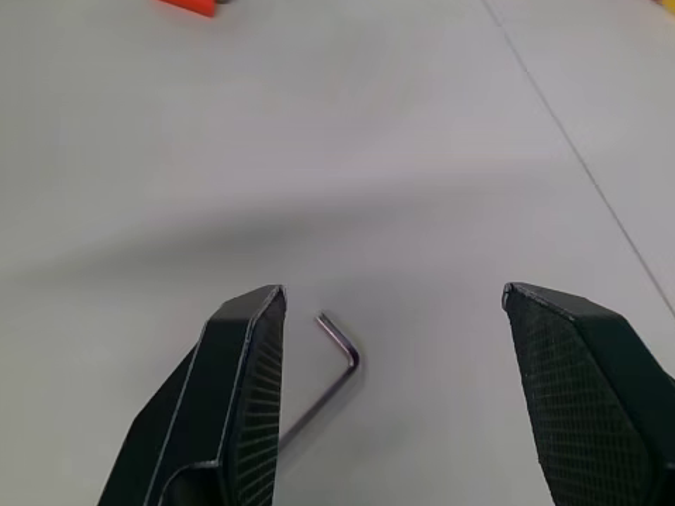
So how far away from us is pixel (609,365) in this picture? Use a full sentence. In this image, the depth of pixel (609,365) is roughly 6.9 centimetres.
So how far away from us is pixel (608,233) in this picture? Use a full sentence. In this image, the depth of pixel (608,233) is roughly 30.5 centimetres.
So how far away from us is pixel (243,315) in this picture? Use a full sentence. In this image, the depth of pixel (243,315) is roughly 7.9 centimetres.
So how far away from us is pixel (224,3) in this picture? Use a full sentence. In this image, the depth of pixel (224,3) is roughly 26.9 centimetres.
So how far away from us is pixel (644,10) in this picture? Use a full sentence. In this image, the depth of pixel (644,10) is roughly 45.0 centimetres.
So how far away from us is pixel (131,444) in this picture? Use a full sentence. In this image, the depth of pixel (131,444) is roughly 6.2 centimetres.
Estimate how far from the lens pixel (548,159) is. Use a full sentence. The distance between the camera and pixel (548,159) comes out to 31.5 centimetres.
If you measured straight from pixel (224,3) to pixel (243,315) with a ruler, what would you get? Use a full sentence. The Euclidean distance from pixel (224,3) to pixel (243,315) measures 23.3 centimetres.
